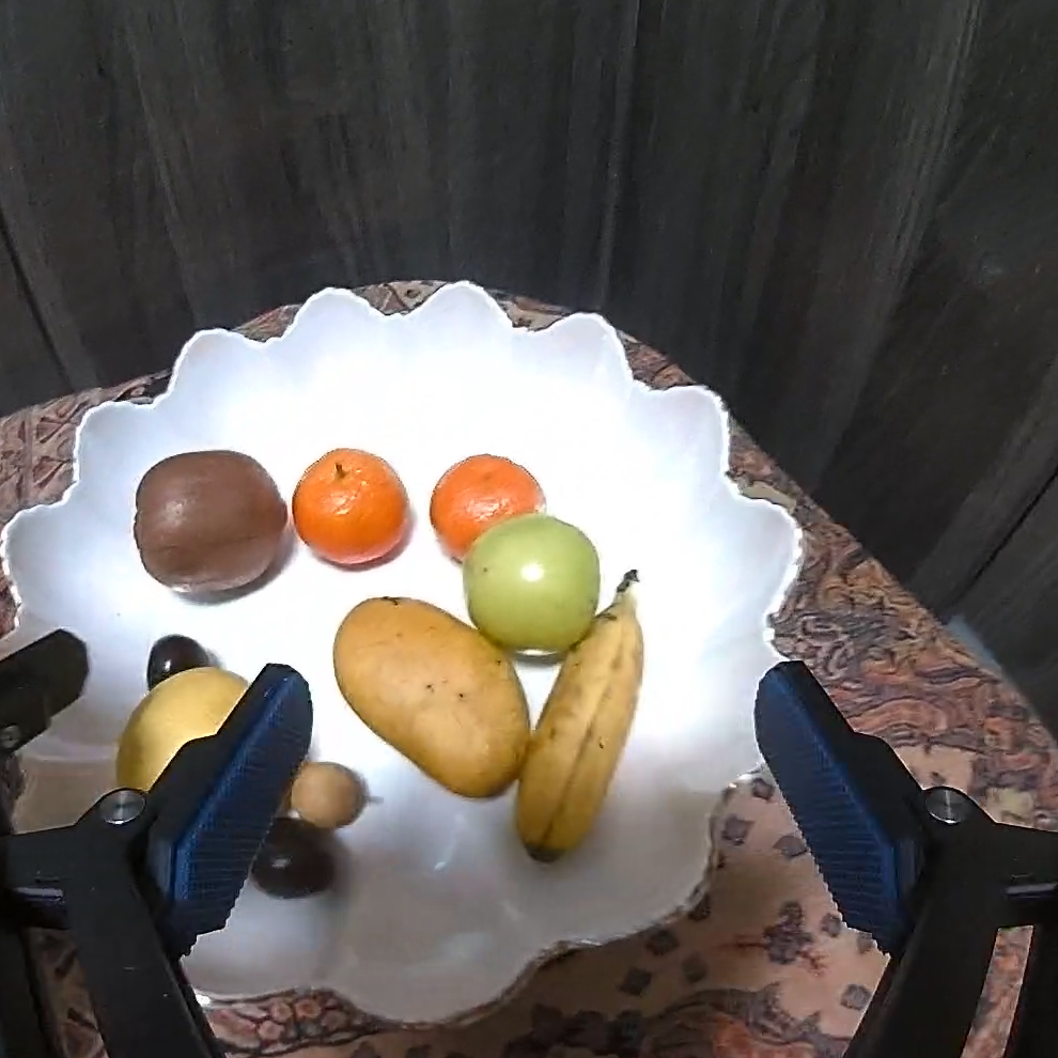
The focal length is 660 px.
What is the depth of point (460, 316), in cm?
29.1
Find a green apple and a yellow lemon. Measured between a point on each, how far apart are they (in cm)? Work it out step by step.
Green apple: at (531, 579), depth ≈ 20.9 cm
Yellow lemon: at (175, 720), depth ≈ 16.5 cm
Difference across the image ≈ 11.1 cm
Depth difference = 20.9 - 16.5 = 4.4 cm
Distance = √(difference across the image² + depth difference²) = √(11.1² + 4.4²) = 11.9 cm
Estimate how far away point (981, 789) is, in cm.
20.2
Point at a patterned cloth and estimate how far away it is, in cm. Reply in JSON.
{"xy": [896, 715], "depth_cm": 22.7}
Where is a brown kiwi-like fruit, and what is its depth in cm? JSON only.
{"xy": [209, 518], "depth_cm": 22.4}
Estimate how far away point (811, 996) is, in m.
0.156
